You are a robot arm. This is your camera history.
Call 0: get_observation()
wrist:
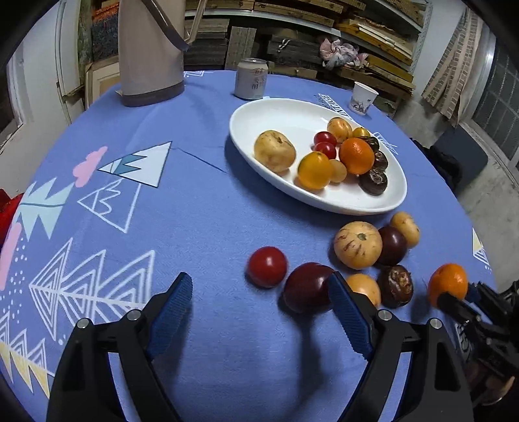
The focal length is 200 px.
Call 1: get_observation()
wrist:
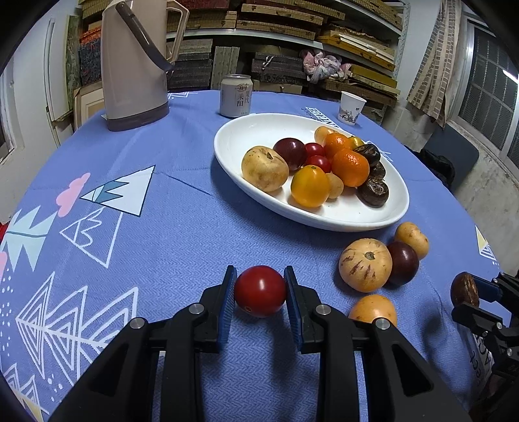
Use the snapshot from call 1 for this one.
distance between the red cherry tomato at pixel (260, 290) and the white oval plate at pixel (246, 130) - 24 centimeters
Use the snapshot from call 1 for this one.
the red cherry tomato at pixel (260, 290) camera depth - 10 centimeters
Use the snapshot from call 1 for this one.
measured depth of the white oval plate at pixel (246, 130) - 27 centimeters
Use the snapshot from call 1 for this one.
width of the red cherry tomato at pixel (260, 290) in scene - 3 centimeters
